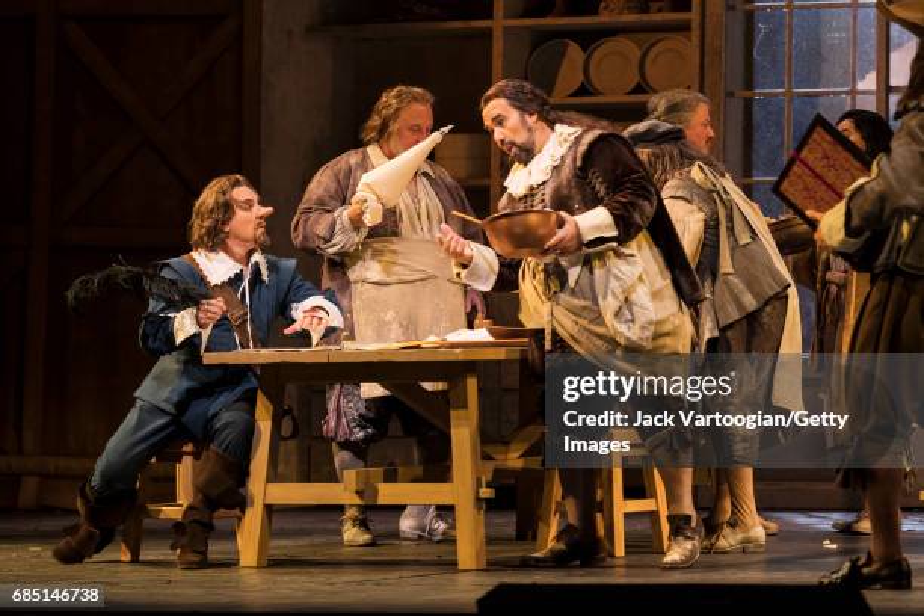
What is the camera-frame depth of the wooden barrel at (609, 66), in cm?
1629.7
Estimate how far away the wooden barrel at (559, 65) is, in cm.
1656.2
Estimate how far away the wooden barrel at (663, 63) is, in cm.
1610.9
